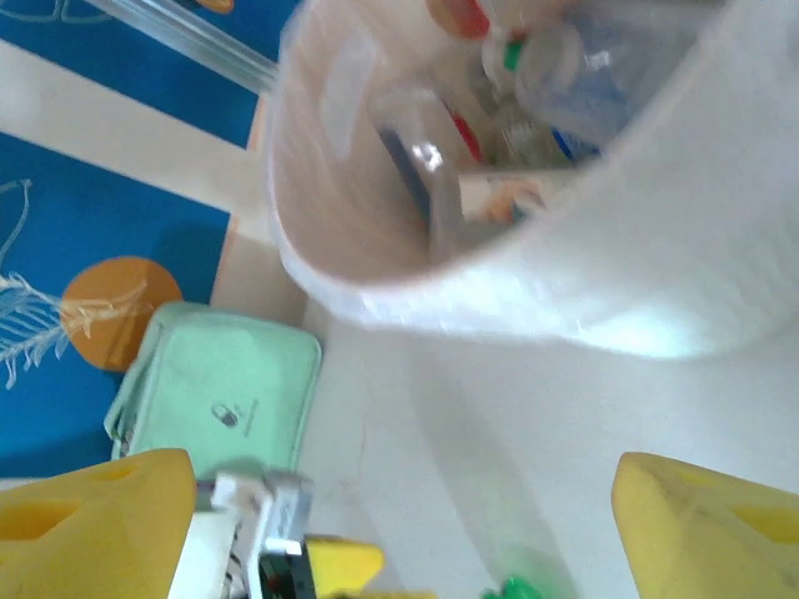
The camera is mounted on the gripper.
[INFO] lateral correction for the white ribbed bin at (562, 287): right
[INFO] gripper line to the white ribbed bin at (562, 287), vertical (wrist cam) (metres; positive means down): -0.004
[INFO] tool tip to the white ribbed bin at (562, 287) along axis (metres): 0.076
